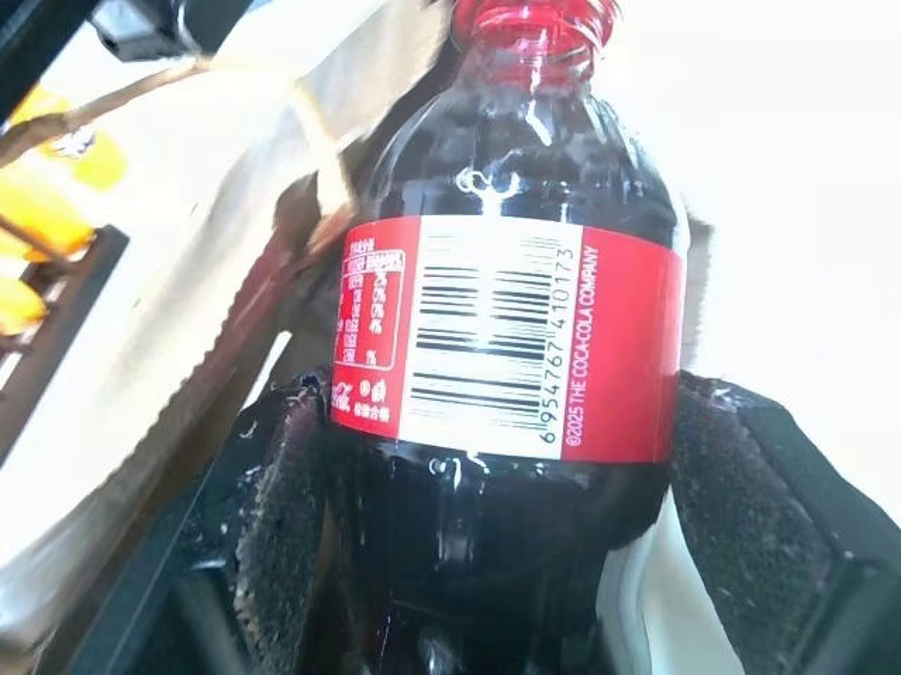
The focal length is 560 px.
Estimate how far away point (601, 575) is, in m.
0.077
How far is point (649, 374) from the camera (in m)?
0.077
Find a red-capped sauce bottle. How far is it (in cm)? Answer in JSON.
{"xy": [511, 317], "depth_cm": 7.1}
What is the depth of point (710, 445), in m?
0.079
